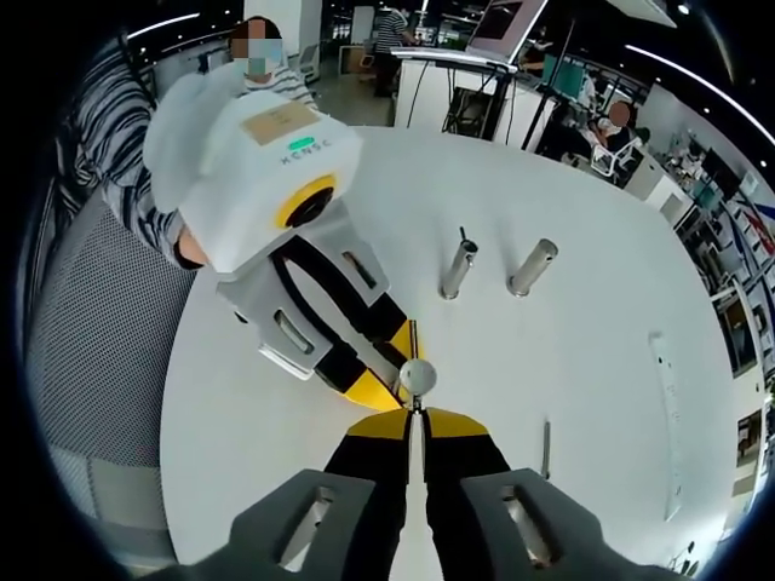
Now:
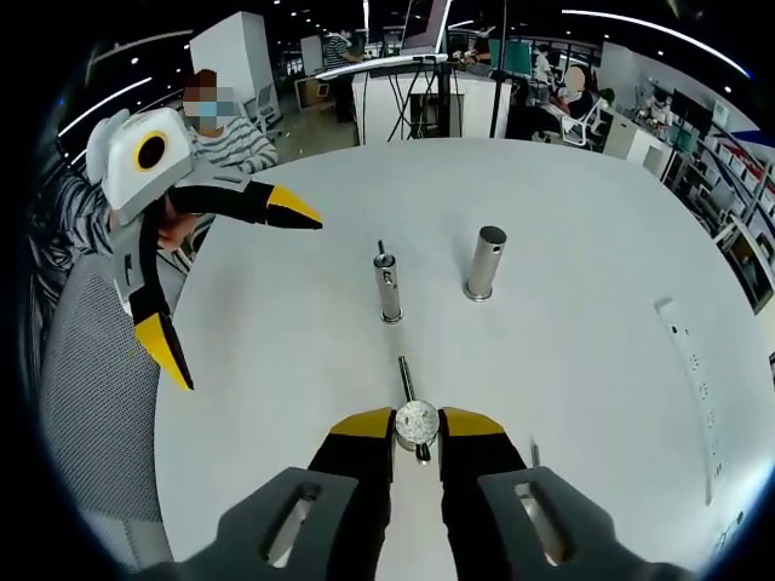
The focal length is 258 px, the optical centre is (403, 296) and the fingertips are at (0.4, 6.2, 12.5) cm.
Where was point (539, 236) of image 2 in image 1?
[570, 255]
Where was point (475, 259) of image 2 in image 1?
[526, 262]
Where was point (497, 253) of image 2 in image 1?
[547, 262]
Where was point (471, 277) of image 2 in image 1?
[517, 276]
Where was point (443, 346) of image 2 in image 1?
[485, 329]
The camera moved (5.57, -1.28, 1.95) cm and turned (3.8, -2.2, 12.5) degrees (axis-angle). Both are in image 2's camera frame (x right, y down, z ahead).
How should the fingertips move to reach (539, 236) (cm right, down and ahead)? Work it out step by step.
Match in image 1: (570, 255)
Lens distortion: too large to triangulate
Depth by eye ~ 26.1 cm
Right of the camera ~ 15.6 cm
Down from the camera ~ -6.9 cm
Offset = (right, down, depth) - fingertips = (15.6, -6.9, 26.1) - (0.4, 6.2, 12.5) = (15.2, -13.1, 13.6) cm
If I closed now, would that point be between the fingertips? no
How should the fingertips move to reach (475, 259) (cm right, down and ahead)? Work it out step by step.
Match in image 1: (526, 262)
Lens distortion: too large to triangulate
Depth by eye ~ 18.9 cm
Right of the camera ~ 5.4 cm
Down from the camera ~ -2.8 cm
Offset = (right, down, depth) - fingertips = (5.4, -2.8, 18.9) - (0.4, 6.2, 12.5) = (5.0, -9.0, 6.4) cm
If I closed now, would that point be between the fingertips? no
